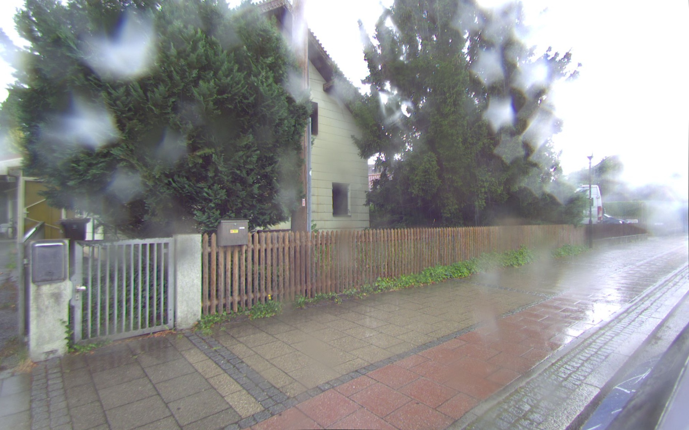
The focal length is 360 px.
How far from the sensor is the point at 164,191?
4293 mm

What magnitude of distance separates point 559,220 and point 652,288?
7637 millimetres

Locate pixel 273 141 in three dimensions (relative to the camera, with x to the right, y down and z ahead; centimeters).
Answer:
(-92, -94, 498)

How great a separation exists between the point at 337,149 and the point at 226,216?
8290 millimetres

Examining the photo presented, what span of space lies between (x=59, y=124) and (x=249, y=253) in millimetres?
2575

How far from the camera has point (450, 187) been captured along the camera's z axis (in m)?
9.40

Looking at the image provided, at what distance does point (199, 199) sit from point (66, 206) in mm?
2413

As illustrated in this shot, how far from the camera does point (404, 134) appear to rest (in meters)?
10.9

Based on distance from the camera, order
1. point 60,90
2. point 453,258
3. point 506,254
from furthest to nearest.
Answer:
point 506,254, point 453,258, point 60,90

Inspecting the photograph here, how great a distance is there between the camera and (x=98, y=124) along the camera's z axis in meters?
3.78

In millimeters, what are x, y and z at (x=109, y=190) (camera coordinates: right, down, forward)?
(-2826, -246, 4372)

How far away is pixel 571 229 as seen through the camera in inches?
517

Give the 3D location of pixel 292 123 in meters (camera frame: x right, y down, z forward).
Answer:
(-0.68, -1.21, 5.09)

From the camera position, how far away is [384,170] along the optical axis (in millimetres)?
12032

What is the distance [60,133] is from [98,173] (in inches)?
26.1

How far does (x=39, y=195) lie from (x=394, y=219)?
40.3ft

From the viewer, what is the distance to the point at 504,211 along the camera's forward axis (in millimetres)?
13492

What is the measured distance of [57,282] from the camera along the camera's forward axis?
5324 millimetres

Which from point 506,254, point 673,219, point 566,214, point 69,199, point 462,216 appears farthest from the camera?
point 673,219

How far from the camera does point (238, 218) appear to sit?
4.74 metres

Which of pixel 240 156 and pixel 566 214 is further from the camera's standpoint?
pixel 566 214

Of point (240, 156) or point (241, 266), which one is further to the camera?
point (241, 266)

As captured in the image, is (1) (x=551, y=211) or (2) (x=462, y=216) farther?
(1) (x=551, y=211)
